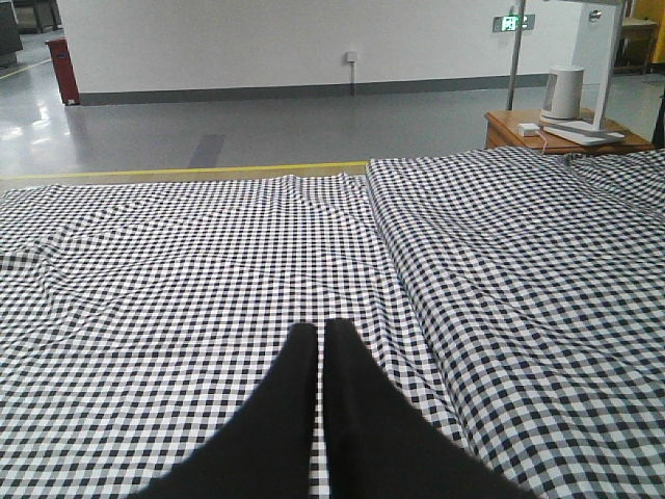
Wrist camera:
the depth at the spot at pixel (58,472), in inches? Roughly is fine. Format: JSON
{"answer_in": 25}
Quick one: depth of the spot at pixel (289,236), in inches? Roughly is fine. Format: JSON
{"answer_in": 45}
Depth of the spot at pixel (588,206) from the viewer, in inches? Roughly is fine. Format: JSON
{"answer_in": 40}
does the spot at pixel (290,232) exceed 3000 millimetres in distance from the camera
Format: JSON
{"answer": false}
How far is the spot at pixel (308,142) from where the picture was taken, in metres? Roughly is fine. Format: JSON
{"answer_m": 3.41}
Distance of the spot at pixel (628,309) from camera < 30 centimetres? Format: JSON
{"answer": false}
